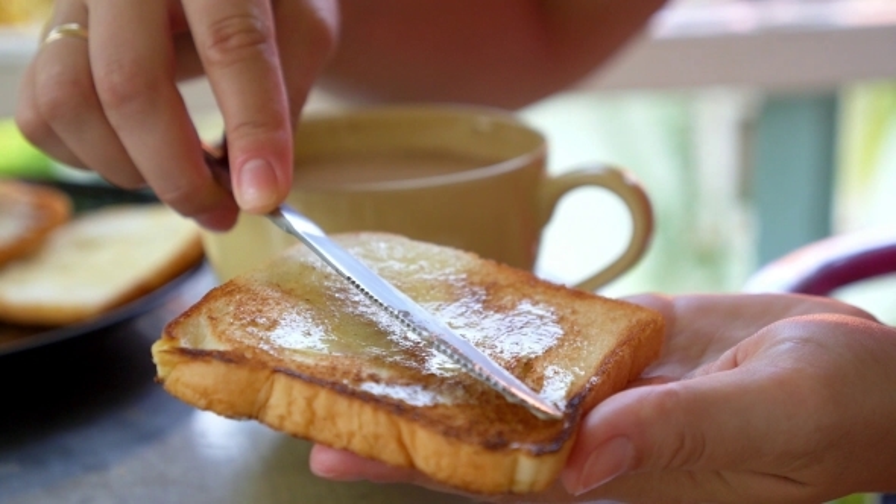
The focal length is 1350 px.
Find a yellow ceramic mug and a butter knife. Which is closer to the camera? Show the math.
Yellow ceramic mug: at (432, 185), depth ≈ 40.3 cm
Butter knife: at (392, 299), depth ≈ 32.5 cm
Comparison: 32.5 < 40.3
Closer: butter knife
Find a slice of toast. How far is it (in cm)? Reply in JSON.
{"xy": [394, 375], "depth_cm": 31.7}
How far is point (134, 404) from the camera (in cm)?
41.8
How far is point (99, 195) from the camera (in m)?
0.575
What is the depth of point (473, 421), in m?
0.301
